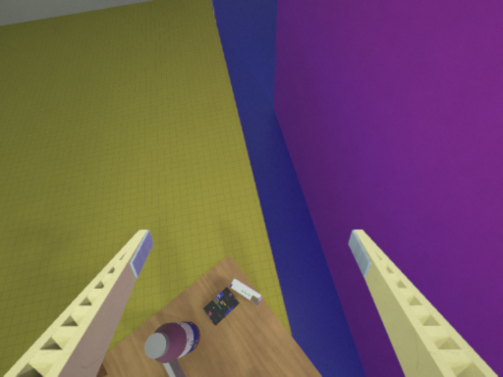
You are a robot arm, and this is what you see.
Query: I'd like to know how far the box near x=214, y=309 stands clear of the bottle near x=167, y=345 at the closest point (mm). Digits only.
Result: 29
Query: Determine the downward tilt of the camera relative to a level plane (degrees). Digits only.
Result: 62
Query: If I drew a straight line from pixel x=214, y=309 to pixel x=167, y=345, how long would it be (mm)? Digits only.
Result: 136
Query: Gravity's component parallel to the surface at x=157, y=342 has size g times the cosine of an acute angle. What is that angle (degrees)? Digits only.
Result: 90
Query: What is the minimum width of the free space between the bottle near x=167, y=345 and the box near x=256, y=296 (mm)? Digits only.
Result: 95
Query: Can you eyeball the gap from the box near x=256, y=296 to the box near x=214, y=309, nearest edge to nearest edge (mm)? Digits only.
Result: 7
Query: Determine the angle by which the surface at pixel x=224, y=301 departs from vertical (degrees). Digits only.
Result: 90
